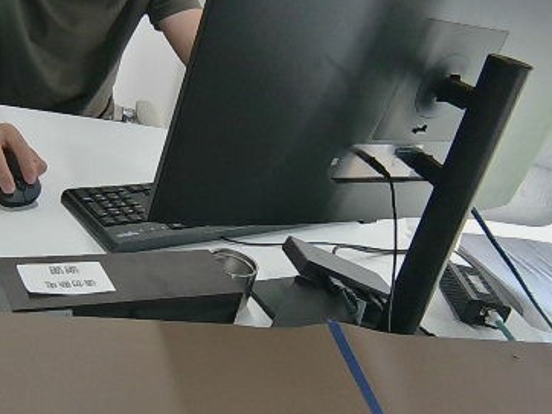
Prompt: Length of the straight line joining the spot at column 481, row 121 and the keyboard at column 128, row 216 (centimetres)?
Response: approximately 42.8 centimetres

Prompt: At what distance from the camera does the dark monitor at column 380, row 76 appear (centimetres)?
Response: approximately 65.0 centimetres

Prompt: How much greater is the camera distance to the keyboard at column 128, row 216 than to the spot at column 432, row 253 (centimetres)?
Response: approximately 16.3 centimetres

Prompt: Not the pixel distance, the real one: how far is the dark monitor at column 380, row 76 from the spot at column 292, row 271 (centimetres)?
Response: approximately 32.4 centimetres

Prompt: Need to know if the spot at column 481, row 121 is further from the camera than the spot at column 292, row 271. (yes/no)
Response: no

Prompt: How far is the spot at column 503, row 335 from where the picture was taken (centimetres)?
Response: approximately 83.7 centimetres

